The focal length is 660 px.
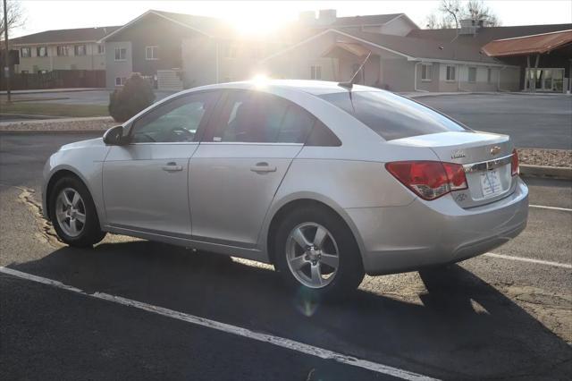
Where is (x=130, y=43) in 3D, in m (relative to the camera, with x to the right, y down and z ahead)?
(-14.08, -13.35, 59.69)

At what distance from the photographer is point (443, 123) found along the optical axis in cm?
548

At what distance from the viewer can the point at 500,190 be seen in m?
4.93

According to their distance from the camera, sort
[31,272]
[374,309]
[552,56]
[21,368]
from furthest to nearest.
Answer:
[552,56]
[31,272]
[374,309]
[21,368]

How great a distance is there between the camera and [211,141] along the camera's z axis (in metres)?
5.48

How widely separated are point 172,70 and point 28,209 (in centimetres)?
4998

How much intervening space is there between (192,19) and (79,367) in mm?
56661

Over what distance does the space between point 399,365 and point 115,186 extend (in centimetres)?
333

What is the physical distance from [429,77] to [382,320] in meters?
47.8

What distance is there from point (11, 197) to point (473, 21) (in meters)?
65.0

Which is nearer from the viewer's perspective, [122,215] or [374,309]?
[374,309]

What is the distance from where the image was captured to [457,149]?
4.59 metres

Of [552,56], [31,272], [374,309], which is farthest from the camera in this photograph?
[552,56]

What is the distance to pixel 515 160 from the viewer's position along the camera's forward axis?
17.6ft

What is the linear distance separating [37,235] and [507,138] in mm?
4852

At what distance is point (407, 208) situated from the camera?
174 inches

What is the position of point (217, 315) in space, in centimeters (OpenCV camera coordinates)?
(-49, 89, 470)

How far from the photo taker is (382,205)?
4.50 metres

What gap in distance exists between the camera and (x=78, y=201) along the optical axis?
6.48m

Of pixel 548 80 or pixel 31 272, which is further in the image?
pixel 548 80

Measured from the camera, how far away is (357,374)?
3.73 m

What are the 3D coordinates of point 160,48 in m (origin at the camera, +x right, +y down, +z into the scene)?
(-11.02, -12.43, 57.69)

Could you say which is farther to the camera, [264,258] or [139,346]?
[264,258]
